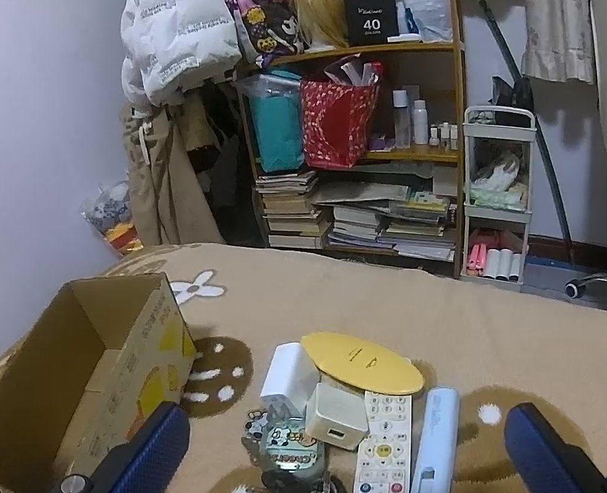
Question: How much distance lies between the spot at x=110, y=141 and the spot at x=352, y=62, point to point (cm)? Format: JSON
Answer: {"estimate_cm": 99.8}

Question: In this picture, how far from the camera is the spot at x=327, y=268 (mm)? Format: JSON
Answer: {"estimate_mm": 526}

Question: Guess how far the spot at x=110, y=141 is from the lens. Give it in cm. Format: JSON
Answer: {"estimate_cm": 132.1}

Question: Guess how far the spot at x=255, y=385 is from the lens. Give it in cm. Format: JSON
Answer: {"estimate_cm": 34.7}

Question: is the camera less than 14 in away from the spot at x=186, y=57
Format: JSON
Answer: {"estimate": false}

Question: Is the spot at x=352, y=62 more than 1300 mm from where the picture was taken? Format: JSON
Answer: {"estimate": false}

